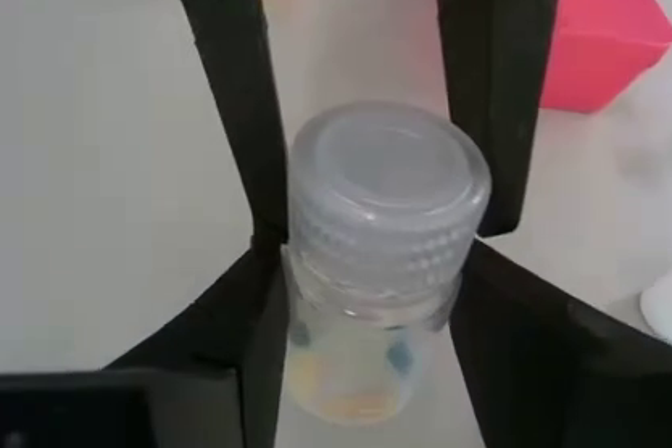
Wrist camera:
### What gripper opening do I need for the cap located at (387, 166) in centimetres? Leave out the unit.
3.1

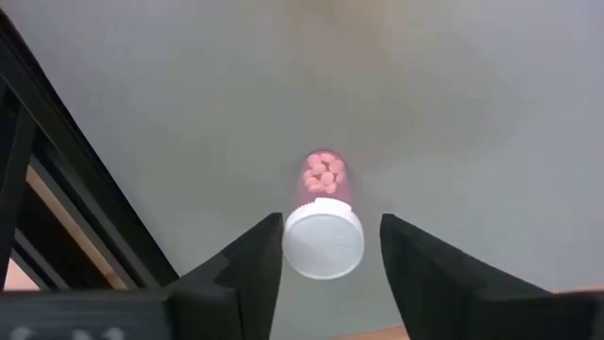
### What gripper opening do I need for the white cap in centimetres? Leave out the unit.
2.3

